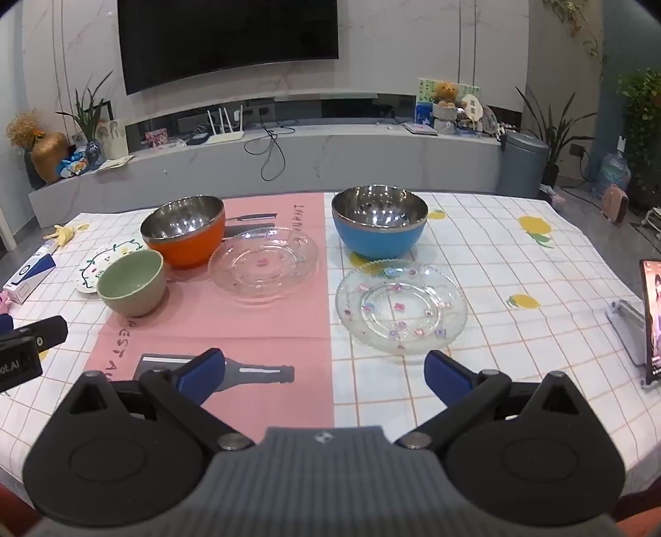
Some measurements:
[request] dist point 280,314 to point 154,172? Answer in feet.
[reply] 4.9ft
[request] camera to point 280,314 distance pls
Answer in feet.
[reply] 1.1ft
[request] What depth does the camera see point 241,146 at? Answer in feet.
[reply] 4.4ft
